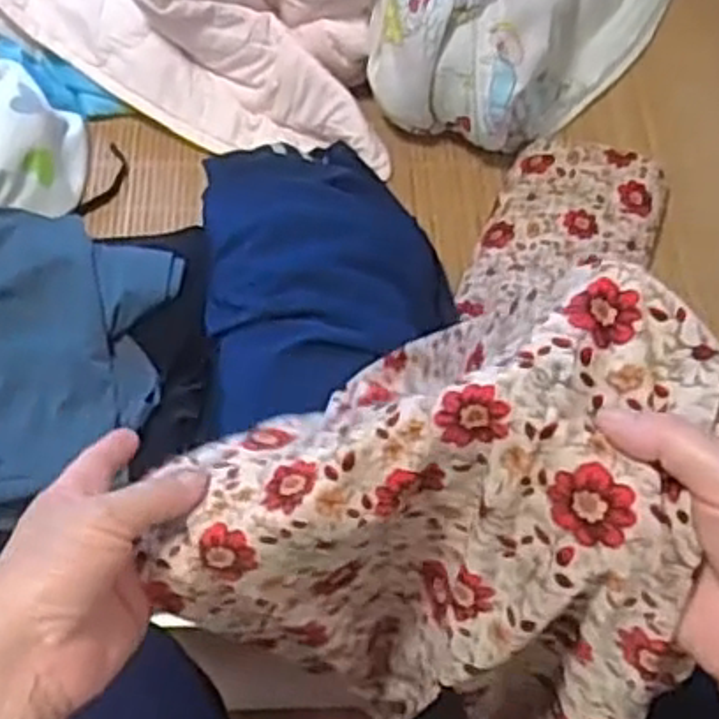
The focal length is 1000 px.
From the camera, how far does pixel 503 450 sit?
0.395m

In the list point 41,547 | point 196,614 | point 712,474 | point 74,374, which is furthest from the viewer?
point 74,374

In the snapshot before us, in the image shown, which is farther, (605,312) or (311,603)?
(311,603)

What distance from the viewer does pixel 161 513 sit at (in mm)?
441

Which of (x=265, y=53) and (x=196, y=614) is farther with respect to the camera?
(x=265, y=53)

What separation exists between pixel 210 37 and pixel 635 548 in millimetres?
649

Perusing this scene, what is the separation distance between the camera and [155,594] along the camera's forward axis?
17.82 inches

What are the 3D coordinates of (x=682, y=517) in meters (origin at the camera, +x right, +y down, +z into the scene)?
(0.118, 0.057, 0.379)

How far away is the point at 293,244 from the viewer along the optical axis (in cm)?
77.1

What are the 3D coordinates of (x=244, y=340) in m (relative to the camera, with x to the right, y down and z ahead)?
(-0.084, -0.014, 0.723)

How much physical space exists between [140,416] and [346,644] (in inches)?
11.14

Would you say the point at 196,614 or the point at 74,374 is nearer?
the point at 196,614

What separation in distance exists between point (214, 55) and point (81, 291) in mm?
261

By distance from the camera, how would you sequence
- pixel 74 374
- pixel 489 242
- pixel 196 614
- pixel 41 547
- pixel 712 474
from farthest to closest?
pixel 489 242 > pixel 74 374 > pixel 196 614 > pixel 41 547 > pixel 712 474

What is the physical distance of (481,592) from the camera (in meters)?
0.429

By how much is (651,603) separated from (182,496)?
200 millimetres

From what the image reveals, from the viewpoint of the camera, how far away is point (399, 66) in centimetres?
84.9

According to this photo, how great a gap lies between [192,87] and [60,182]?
0.487ft

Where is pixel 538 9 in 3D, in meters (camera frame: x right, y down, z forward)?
(0.151, -0.297, 0.843)

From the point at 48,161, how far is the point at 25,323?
15.9 cm

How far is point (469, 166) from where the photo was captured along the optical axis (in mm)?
920

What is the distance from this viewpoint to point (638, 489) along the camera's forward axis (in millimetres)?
379

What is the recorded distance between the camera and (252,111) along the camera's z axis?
0.902m
